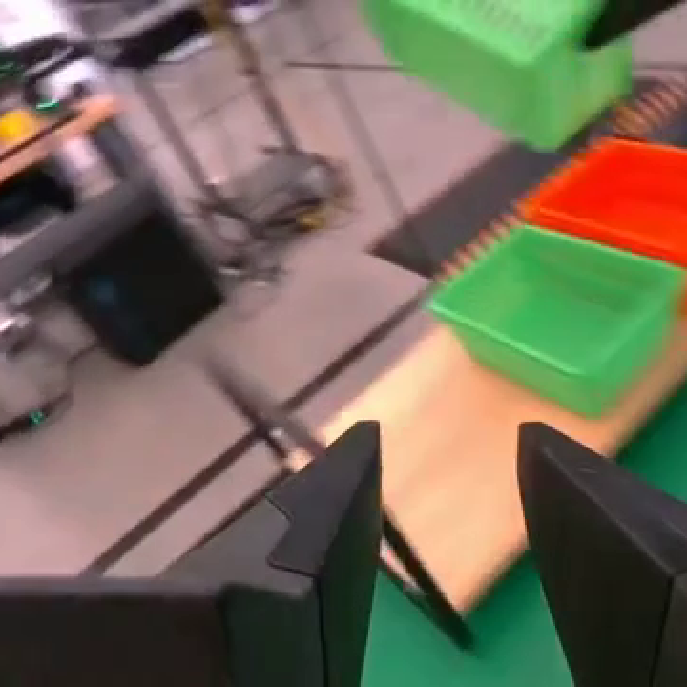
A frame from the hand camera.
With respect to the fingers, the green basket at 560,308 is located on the right.
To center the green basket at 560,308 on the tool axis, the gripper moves 129mm to the right and 88mm down.
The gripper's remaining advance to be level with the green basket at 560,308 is 401mm.
